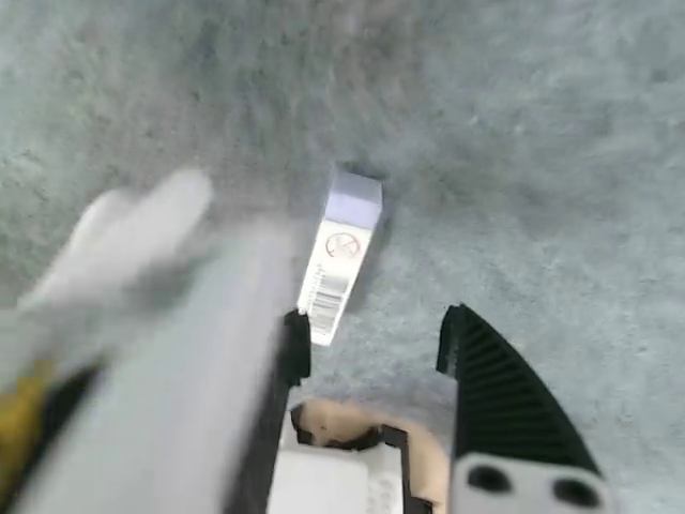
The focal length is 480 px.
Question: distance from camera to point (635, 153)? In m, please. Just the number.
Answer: 0.135

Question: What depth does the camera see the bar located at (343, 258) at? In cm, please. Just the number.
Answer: 14.8

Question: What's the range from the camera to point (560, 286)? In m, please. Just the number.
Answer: 0.165

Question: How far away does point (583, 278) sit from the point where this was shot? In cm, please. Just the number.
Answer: 16.3

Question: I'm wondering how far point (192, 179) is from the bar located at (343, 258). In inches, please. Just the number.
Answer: 2.0

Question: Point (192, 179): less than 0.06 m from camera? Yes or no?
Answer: no

